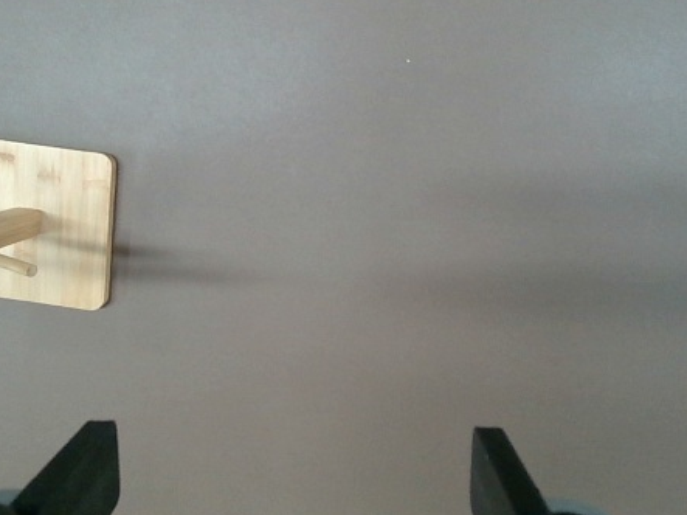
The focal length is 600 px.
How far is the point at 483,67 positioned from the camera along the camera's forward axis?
55.6 centimetres

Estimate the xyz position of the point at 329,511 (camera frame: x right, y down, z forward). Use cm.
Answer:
(-1.6, 27.5, 66.2)

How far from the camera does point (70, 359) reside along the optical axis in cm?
63.2

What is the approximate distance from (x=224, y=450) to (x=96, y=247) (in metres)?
0.253

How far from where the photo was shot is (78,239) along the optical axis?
593 millimetres

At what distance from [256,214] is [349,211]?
3.62 inches

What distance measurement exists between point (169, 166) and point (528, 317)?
0.386 metres

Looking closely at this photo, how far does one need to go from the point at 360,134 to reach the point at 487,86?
12.7 cm

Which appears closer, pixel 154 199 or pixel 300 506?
pixel 154 199

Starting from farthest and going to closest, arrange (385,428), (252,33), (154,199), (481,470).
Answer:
(385,428) → (154,199) → (252,33) → (481,470)

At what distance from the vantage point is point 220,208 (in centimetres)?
59.2

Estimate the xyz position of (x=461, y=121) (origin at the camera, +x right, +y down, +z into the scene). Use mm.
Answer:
(112, -129, 568)

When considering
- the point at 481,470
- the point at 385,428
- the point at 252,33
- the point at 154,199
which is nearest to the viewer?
the point at 481,470

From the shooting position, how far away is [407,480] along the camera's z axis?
2.135 feet

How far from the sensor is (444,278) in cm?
60.2

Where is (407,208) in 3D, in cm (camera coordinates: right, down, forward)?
(6.2, -4.8, 58.7)

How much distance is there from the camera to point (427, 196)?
1.916 ft

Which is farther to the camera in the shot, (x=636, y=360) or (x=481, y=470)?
(x=636, y=360)

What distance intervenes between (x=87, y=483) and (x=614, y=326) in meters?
0.576

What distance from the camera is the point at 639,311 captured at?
603mm

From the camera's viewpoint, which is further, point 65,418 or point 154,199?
point 65,418

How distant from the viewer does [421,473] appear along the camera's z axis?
0.649 m

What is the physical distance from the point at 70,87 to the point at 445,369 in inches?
18.35
